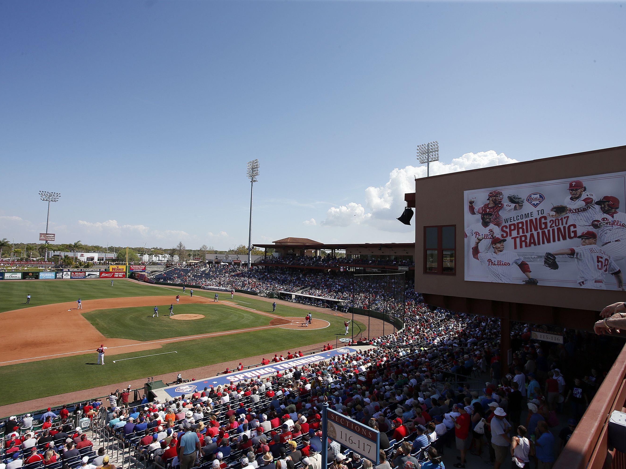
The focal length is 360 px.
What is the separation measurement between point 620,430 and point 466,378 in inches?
613

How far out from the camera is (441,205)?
1563 cm

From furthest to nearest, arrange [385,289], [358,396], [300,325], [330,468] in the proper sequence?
[300,325] → [385,289] → [358,396] → [330,468]

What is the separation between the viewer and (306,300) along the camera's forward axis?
52595mm

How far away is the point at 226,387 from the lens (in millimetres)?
16469

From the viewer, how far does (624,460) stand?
2.61 m

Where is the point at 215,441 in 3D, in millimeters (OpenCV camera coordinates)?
(-2962, 6284, 10615)

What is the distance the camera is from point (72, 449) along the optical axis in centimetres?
1029

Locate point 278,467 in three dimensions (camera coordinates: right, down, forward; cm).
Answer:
(-76, 514, 777)

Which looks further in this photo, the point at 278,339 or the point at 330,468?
the point at 278,339

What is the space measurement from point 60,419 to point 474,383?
56.6 feet

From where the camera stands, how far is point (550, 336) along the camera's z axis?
14.6m

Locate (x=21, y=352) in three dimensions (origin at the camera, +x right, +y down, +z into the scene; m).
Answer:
(-20.59, 8.35, 24.14)

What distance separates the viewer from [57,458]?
33.2ft

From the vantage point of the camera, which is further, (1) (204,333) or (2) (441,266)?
(1) (204,333)

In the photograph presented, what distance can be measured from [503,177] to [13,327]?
128 ft

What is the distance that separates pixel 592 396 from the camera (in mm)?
11979

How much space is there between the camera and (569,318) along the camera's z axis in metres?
13.2

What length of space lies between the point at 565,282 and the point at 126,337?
3069 centimetres

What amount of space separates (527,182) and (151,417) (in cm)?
1628

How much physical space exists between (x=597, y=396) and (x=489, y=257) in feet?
42.6

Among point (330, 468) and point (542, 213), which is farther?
point (542, 213)

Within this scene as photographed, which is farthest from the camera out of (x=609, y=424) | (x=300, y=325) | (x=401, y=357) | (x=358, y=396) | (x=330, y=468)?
(x=300, y=325)
